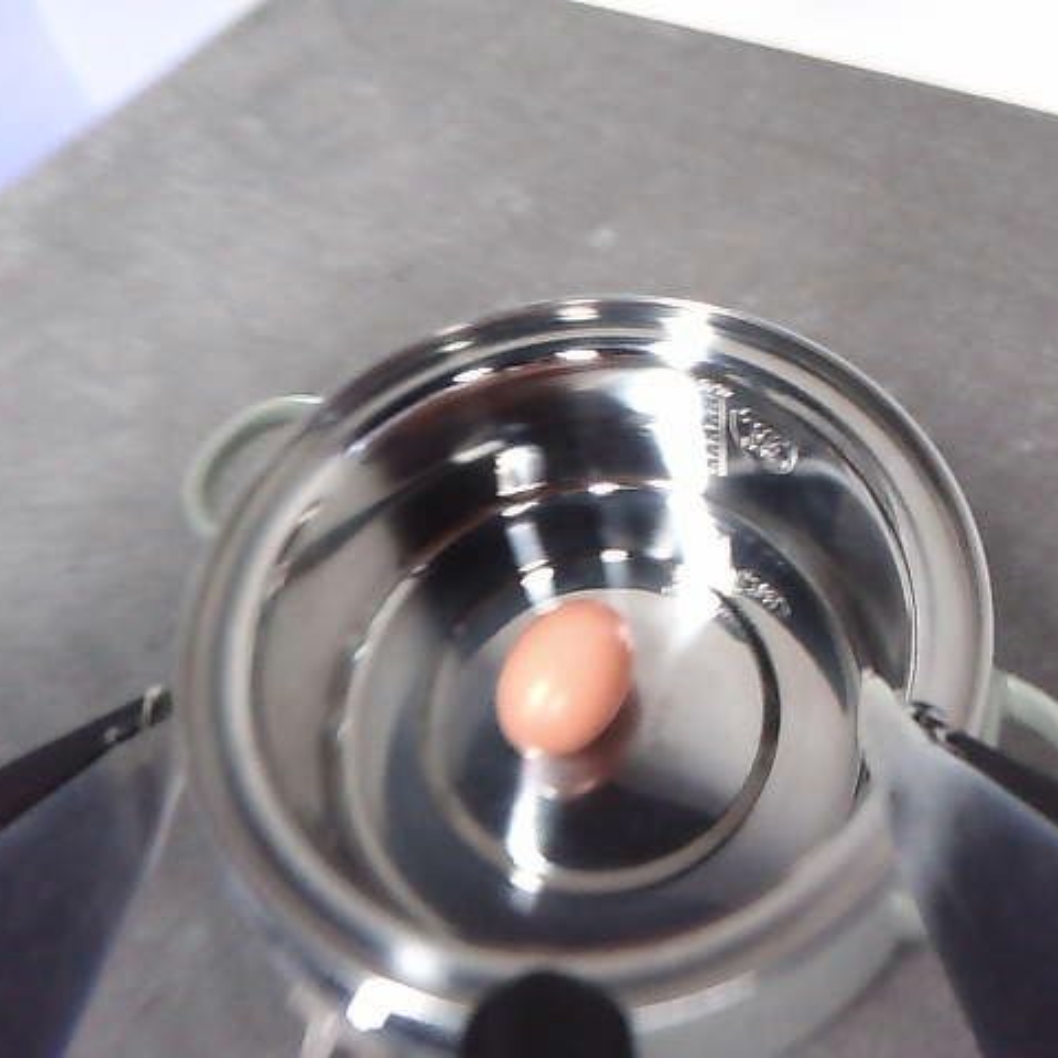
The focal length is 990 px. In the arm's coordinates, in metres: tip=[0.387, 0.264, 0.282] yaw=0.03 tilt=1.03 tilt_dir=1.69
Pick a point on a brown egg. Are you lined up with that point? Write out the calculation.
Brown egg: pixel (565, 682)
Where the gripper would land if lowered straight down: (596, 971)
Error right in the image ≈ -0.011 m
Error up in the image ≈ 0.100 m
Image right, in the arm's axes = (cos(yaw), sin(yaw)) = (cos(0.03), sin(0.03)) = (1.000, 0.030)
Image up, in the arm's axes = (-sin(yaw), cos(yaw)) = (-0.030, 1.000)
Move = error right × image right + error up × image up = -0.011 × (1.000, 0.030) + 0.100 × (-0.030, 1.000) = (-0.014, 0.100) m
New position = tip + move = (0.387, 0.264) + (-0.014, 0.100) = (0.373, 0.364) m
Distance to move = √((-0.014)² + 0.100²) = 0.101 m
Lined up (within 0.02 m)? 0.101 ≥ 0.02, so no
